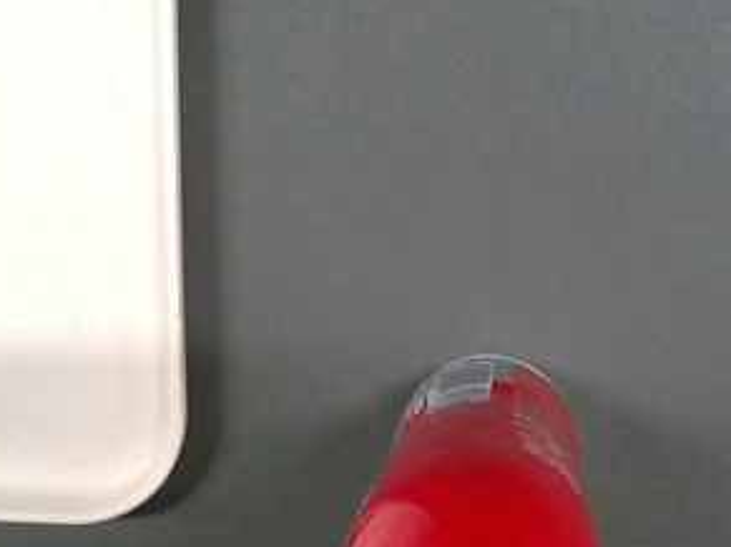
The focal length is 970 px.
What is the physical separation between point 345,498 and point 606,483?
0.08 metres

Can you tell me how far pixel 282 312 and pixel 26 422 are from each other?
8.6cm

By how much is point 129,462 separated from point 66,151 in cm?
9.4

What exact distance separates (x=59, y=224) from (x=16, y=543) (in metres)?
0.10

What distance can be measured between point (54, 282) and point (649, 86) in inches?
7.20

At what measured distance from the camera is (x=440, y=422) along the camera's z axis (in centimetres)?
21.7

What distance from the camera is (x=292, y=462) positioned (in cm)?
29.9

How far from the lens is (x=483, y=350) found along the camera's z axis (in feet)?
0.94

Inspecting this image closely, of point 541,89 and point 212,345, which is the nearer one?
point 541,89

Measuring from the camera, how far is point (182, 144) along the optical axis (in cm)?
29.2

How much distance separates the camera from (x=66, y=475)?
1.008 feet

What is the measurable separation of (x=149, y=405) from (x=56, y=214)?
0.06 metres

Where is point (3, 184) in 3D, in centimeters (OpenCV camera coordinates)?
(-10.3, -2.5, 30.0)

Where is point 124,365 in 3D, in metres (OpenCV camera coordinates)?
(-0.071, 0.028, 0.301)

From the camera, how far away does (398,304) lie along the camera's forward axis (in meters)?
0.29

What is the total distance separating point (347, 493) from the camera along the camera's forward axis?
0.30m

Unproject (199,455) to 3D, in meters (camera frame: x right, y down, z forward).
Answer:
(-0.050, 0.056, 0.302)

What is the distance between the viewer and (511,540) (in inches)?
6.37

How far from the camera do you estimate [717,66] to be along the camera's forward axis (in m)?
0.27
